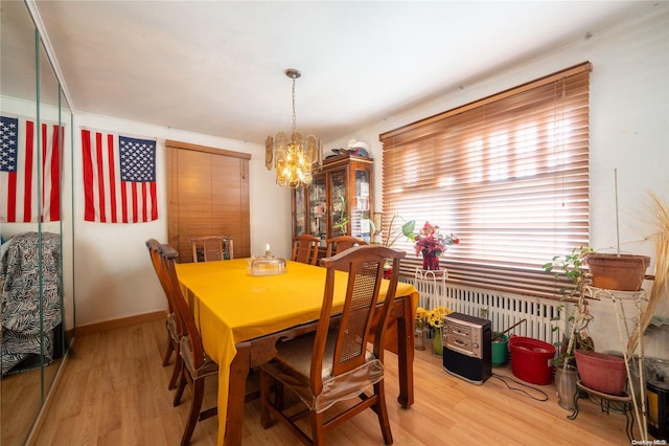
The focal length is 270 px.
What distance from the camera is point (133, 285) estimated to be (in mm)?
3391

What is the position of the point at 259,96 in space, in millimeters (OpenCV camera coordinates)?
(-753, -1269, 2732)

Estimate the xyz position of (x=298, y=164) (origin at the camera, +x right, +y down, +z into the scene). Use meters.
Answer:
(-0.31, -0.50, 2.33)

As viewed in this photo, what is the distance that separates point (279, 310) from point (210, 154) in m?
3.30

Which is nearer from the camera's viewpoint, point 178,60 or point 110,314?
point 178,60

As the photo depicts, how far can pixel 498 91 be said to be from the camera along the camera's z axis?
243cm

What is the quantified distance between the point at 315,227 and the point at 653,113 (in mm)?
3497

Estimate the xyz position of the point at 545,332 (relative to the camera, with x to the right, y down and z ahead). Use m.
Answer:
(1.67, 0.87, 2.15)

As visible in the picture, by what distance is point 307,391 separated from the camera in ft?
4.12

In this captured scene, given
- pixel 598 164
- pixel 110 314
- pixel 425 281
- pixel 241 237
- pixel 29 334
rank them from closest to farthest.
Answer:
pixel 29 334
pixel 598 164
pixel 425 281
pixel 110 314
pixel 241 237

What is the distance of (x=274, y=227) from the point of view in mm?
4578

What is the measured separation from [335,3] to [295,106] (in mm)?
1431

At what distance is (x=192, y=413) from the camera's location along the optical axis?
1442mm

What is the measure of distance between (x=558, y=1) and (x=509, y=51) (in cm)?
48

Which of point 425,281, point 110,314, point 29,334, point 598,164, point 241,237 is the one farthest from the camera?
point 241,237

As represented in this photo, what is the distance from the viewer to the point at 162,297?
3.57m

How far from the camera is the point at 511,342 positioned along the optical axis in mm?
2201

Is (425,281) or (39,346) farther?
(425,281)

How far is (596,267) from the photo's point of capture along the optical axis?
1607mm

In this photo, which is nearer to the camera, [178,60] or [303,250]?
[178,60]

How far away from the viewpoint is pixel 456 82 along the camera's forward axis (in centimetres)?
254

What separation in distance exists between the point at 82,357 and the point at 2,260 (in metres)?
1.74

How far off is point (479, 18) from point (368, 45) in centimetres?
72
